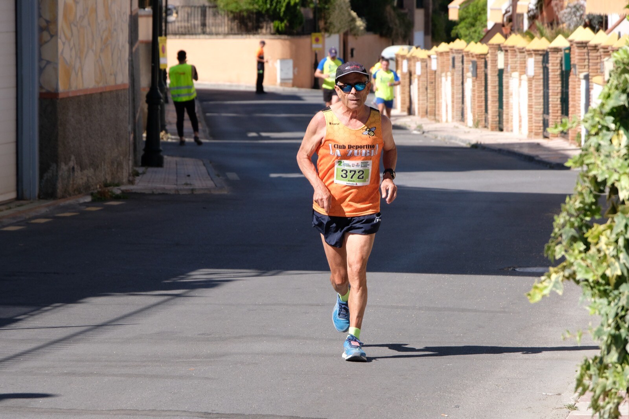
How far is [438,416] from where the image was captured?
5.50 metres

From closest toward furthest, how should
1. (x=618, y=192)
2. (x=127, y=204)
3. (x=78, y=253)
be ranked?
(x=618, y=192) < (x=78, y=253) < (x=127, y=204)

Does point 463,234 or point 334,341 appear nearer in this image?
point 334,341

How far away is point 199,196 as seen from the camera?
15.7m

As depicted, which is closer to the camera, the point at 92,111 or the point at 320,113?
the point at 320,113

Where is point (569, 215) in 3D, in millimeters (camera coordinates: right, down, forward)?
(967, 22, 4250)

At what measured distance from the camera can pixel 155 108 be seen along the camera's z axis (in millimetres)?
19828

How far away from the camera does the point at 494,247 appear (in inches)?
449

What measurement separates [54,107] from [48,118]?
16cm

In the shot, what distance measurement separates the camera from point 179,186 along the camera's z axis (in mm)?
16484

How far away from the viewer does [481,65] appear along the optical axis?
107 feet

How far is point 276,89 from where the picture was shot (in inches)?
2375

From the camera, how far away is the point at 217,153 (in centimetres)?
2380

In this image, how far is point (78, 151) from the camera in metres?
14.9

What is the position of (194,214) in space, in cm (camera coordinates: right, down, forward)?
(-147, 6, 1376)

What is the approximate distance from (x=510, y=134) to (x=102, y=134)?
1635 cm

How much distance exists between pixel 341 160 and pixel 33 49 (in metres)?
8.07

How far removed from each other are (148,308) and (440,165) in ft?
46.5

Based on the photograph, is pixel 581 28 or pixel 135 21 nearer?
pixel 135 21

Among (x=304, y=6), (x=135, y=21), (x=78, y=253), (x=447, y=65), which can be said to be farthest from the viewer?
(x=304, y=6)

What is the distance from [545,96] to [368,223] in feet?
72.9

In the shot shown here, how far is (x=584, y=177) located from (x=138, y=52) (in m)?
17.3

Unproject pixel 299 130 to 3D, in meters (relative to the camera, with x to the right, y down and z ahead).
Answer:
(-0.42, -2.27, 32.25)
